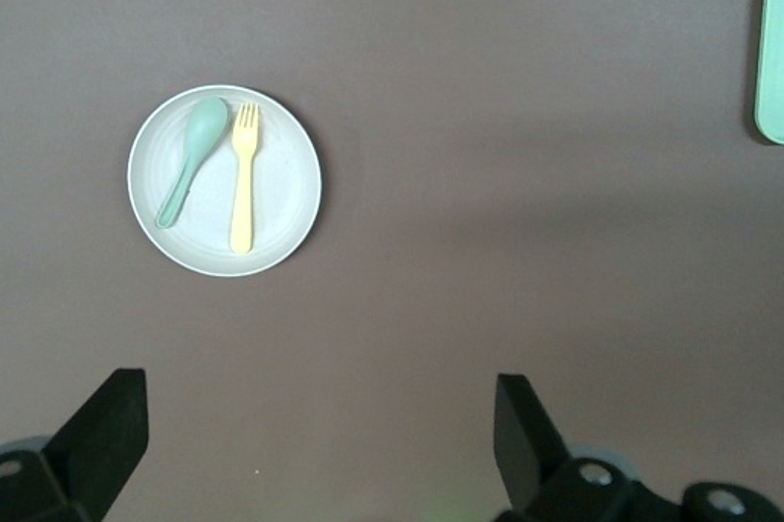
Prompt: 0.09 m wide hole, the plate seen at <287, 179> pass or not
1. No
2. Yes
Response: 1

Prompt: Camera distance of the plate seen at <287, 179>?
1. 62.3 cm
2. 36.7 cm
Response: 1

